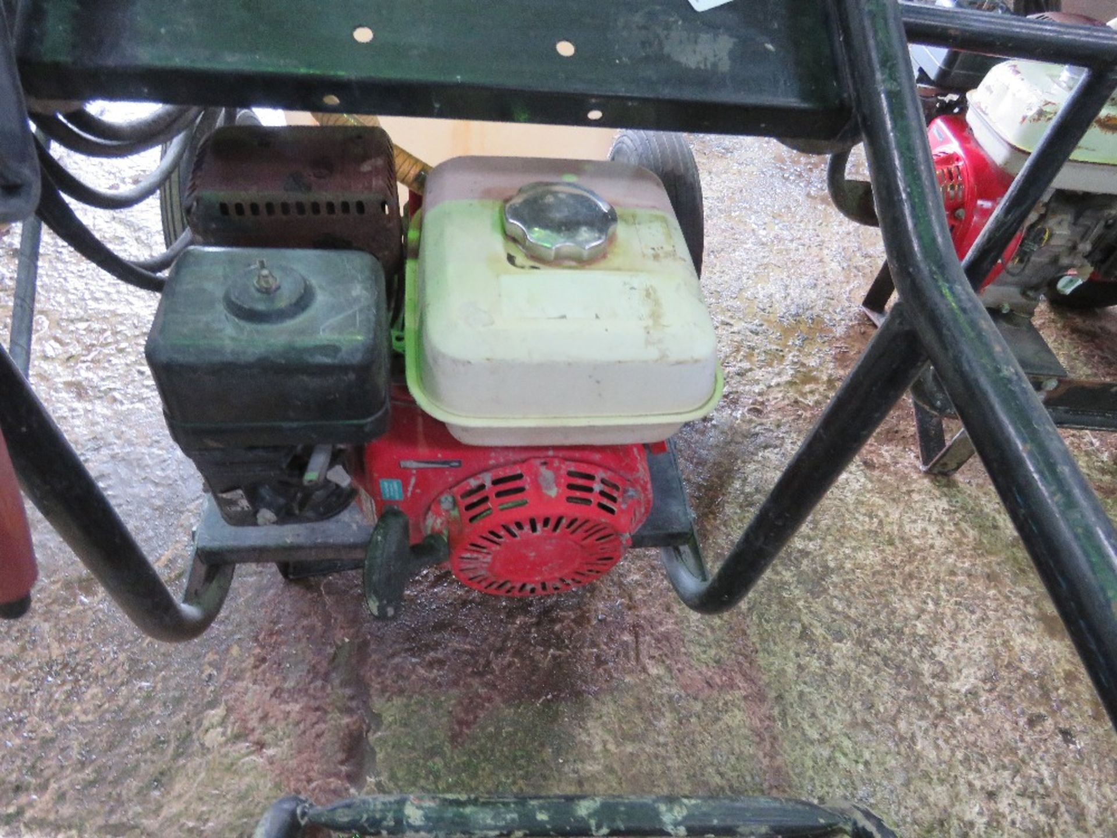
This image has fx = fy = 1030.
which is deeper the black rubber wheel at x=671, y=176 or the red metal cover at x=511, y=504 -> The black rubber wheel, by depth.
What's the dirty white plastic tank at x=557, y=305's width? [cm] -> About 23.3 centimeters, judging by the image.
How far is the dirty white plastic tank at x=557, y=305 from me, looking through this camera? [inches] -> 28.2 inches from the camera.
